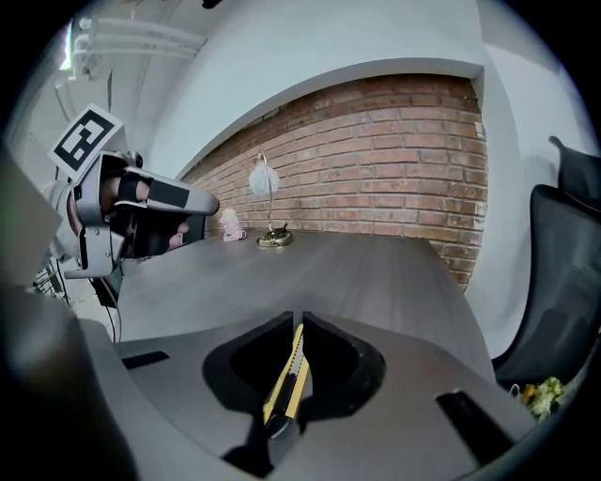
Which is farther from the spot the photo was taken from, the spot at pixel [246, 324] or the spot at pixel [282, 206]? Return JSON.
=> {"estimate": "spot at pixel [282, 206]"}
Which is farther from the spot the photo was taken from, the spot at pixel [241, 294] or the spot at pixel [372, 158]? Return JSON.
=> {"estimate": "spot at pixel [372, 158]"}
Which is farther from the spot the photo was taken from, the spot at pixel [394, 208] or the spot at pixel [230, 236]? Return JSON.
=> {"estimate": "spot at pixel [230, 236]"}
